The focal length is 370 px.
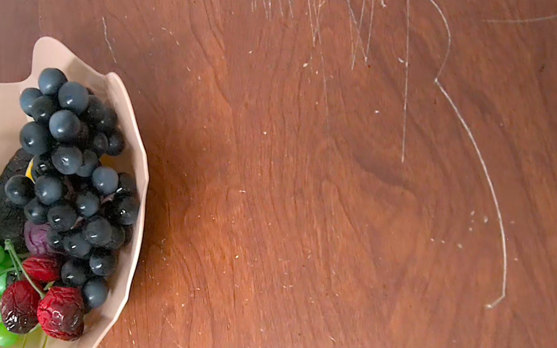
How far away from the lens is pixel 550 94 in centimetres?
22.0

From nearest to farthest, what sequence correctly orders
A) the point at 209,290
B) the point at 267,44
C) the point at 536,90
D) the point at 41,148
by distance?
1. the point at 41,148
2. the point at 536,90
3. the point at 209,290
4. the point at 267,44

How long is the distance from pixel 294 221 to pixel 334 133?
57 millimetres

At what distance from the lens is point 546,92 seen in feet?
0.724

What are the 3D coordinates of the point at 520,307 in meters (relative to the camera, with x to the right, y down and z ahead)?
(0.111, 0.061, 0.203)

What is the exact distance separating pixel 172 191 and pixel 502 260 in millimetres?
203

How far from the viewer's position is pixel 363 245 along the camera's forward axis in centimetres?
22.9

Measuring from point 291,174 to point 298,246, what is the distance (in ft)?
0.146

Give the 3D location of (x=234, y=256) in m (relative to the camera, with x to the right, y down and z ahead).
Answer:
(-0.031, 0.054, 0.252)

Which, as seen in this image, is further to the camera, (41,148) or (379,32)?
(379,32)

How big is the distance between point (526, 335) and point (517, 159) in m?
0.079

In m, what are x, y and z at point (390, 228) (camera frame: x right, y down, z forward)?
(0.060, 0.030, 0.227)

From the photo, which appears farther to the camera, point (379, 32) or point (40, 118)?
point (379, 32)

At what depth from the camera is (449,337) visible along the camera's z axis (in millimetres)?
208

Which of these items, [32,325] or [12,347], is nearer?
[32,325]

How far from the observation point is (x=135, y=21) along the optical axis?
32.6cm

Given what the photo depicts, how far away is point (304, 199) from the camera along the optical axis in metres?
0.245

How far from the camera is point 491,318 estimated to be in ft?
0.672

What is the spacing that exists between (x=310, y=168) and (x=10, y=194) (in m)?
0.194

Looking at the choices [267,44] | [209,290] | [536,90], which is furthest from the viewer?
[267,44]

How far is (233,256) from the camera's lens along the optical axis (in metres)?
0.252

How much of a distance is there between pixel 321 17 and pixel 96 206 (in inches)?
7.32

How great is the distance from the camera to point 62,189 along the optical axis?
0.207m
